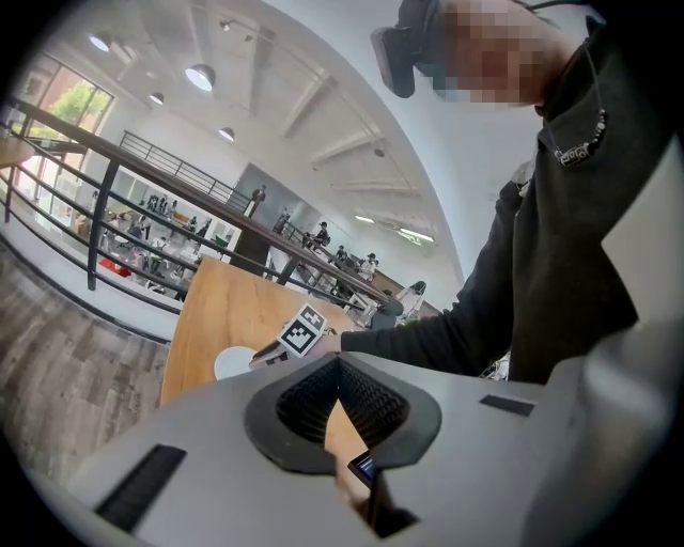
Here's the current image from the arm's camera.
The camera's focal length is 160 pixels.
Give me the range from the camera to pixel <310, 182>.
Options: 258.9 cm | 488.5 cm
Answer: 488.5 cm
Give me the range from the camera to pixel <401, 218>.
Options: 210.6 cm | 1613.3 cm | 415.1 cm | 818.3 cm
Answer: 415.1 cm
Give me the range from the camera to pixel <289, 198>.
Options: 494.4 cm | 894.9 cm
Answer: 494.4 cm
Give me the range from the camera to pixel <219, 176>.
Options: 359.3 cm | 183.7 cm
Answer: 359.3 cm
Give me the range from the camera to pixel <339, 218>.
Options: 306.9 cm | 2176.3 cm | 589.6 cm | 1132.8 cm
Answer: 589.6 cm
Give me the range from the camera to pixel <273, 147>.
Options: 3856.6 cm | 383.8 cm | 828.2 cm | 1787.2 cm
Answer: 383.8 cm
